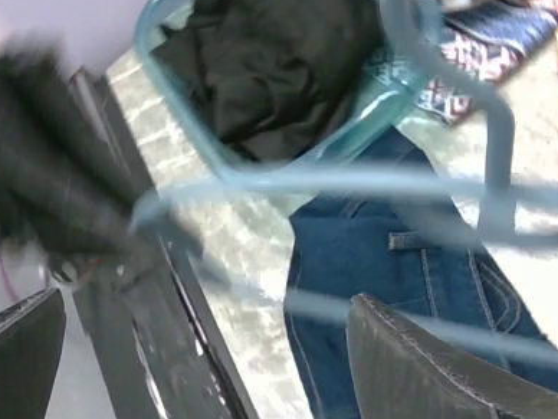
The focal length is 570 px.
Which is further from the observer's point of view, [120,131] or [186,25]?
[120,131]

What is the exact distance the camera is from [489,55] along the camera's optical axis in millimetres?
547

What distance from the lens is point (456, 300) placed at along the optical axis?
0.434 metres

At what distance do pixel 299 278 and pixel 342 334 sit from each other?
0.313ft

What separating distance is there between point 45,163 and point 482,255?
0.347 m

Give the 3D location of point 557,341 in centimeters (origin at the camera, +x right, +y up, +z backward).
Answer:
(20.6, -9.9, -43.6)

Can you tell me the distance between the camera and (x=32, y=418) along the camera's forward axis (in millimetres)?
119

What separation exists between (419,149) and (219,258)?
230mm

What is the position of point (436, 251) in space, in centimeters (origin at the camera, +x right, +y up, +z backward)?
(12.1, -3.3, -45.0)

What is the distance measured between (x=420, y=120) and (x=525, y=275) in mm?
180

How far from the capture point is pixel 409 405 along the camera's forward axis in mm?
102

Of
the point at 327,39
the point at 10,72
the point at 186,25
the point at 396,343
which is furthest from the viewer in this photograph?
the point at 186,25

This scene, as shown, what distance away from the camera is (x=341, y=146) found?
49.6cm

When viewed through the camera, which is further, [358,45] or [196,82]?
[196,82]

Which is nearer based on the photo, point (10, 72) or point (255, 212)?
point (10, 72)

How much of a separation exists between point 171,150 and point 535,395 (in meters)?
0.643

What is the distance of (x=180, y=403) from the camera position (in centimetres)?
54.1

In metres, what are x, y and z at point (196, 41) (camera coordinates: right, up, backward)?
(-0.099, 0.200, -0.674)

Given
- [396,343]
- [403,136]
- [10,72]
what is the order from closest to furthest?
[396,343] → [10,72] → [403,136]

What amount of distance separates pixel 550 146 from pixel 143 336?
42.9 centimetres

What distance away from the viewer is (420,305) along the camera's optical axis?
1.436 ft

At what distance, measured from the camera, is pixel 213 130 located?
1.965 ft

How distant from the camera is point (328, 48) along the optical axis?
575 mm
